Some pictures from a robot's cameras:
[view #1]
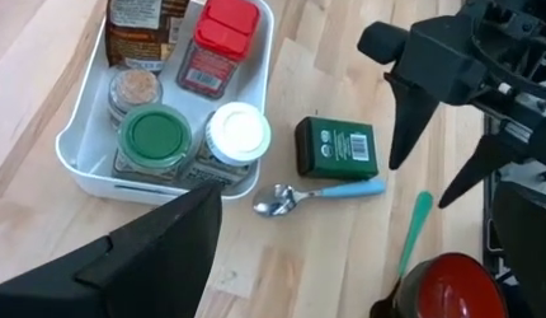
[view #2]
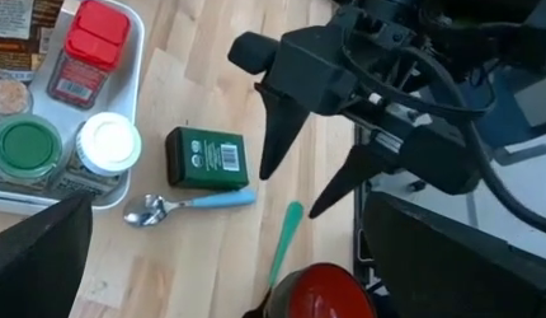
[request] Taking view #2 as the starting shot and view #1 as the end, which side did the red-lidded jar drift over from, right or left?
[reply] left
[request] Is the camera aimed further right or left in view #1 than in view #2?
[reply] left
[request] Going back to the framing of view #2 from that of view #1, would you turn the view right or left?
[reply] right
